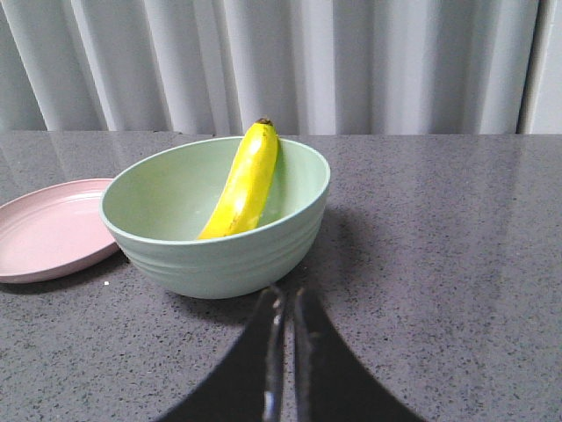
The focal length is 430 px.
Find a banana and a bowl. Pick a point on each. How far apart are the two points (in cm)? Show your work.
Banana: pixel (241, 204), depth ≈ 40.2 cm
Bowl: pixel (156, 206), depth ≈ 43.0 cm
Gap across the image ≈ 8.7 cm
Depth gap = 43.0 - 40.2 = 2.8 cm
Total distance = √(gap across the image² + depth gap²) = √(8.7² + 2.8²) = 9.1 cm
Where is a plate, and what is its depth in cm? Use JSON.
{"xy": [54, 232], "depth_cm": 49.9}
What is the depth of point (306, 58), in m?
0.673
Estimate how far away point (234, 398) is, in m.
0.068
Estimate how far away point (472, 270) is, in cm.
38.1
